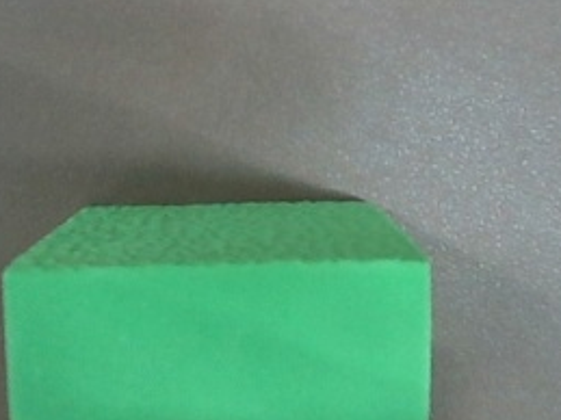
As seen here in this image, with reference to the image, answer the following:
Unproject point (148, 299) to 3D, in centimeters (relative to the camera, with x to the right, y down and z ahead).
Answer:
(-1.8, 1.2, 11.9)

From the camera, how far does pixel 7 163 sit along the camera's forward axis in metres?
0.174

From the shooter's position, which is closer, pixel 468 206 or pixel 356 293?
pixel 356 293

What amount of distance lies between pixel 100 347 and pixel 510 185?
0.329 feet

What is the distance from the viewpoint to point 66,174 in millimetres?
175

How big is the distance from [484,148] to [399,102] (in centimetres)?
2.1

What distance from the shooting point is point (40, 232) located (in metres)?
0.177

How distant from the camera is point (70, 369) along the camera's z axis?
0.120 metres

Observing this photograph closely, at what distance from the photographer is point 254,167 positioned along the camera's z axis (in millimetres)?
177

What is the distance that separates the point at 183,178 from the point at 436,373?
7.0cm

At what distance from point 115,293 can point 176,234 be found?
27 mm

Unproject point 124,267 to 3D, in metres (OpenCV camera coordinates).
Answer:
(-0.022, 0.008, 0.119)

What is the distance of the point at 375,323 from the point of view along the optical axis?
122mm

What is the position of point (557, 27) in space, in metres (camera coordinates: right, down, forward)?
(0.060, -0.039, 0.177)

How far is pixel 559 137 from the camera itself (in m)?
0.181

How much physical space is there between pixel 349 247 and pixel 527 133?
0.225ft

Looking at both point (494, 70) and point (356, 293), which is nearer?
point (356, 293)

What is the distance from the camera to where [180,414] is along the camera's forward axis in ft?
0.398

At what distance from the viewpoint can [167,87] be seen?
174 mm

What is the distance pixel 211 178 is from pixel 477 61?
0.062 meters

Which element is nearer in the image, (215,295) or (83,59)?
(215,295)
